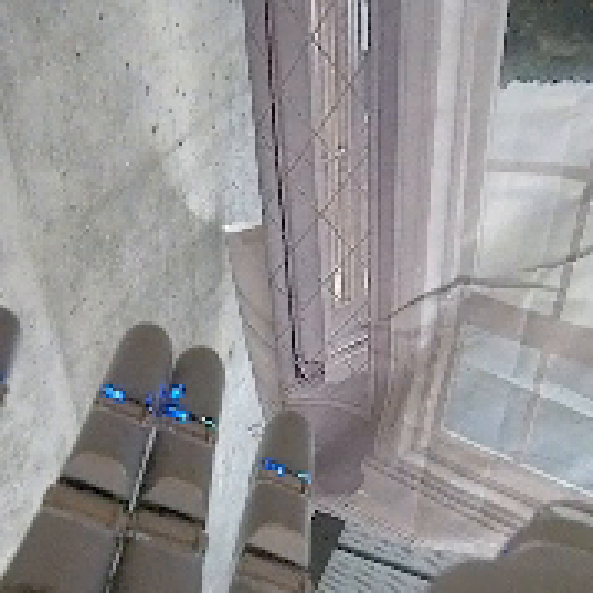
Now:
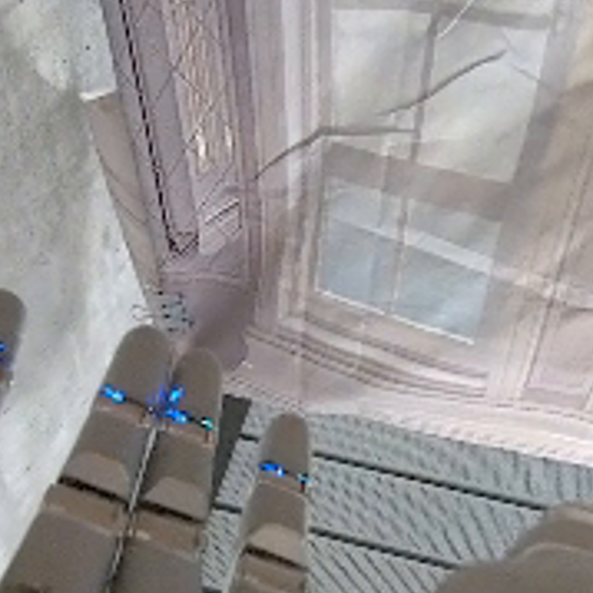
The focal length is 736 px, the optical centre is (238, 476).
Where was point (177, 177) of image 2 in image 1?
[310, 310]
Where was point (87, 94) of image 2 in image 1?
[230, 226]
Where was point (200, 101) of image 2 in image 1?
[342, 244]
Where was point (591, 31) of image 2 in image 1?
out of view
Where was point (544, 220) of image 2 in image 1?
out of view
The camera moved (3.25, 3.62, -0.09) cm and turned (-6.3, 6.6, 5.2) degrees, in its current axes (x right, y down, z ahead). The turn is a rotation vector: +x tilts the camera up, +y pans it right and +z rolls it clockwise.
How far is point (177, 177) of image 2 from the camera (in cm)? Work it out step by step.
Same point in image 1: (310, 310)
Lens distortion: small, but non-square pixels can throw off triangulation
Depth ≈ 74.9 cm
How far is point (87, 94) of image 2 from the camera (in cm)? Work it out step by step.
Same point in image 1: (230, 226)
Lens distortion: small, but non-square pixels can throw off triangulation
Depth ≈ 84.7 cm
